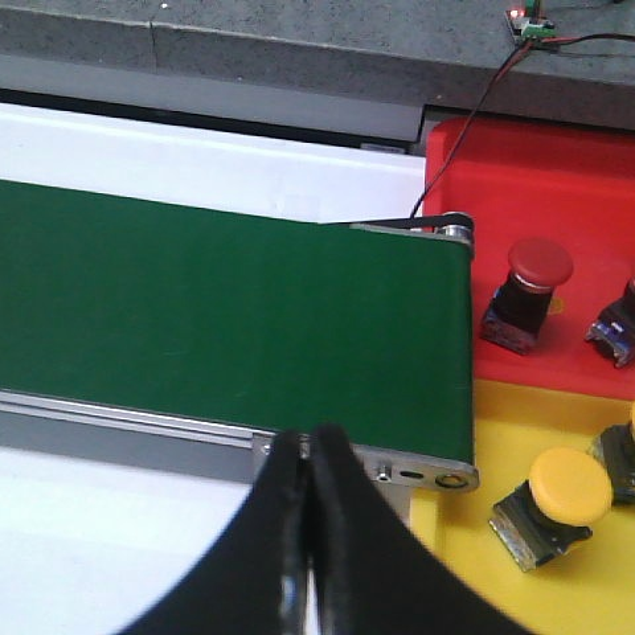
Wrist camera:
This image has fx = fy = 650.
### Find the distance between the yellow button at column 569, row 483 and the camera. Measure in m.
It's about 0.301 m away.

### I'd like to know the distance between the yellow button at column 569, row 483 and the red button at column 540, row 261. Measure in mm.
Looks like 139 mm.

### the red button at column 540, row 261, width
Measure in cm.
It's about 3.6 cm across.

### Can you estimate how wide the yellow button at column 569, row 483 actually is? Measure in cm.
About 3.7 cm across.

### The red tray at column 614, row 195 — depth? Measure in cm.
Roughly 53.7 cm from the viewpoint.

